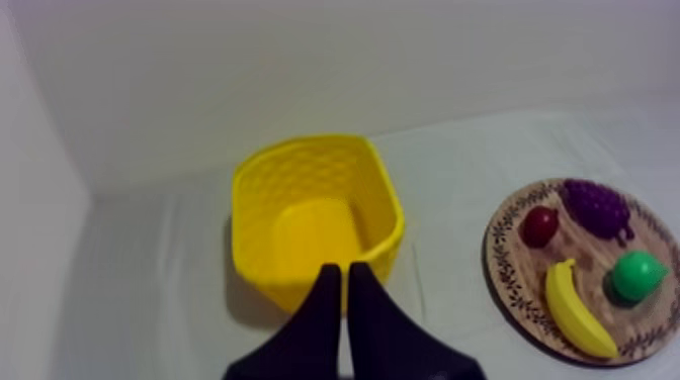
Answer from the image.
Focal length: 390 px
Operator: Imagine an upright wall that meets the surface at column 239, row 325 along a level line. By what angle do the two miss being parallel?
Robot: 90 degrees.
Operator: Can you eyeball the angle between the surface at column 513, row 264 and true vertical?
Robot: 82 degrees.
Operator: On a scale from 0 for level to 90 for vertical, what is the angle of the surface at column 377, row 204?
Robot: 80 degrees.
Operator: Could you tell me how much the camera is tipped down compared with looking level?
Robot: 43 degrees.
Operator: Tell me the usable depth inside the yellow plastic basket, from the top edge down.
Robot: 12 cm.
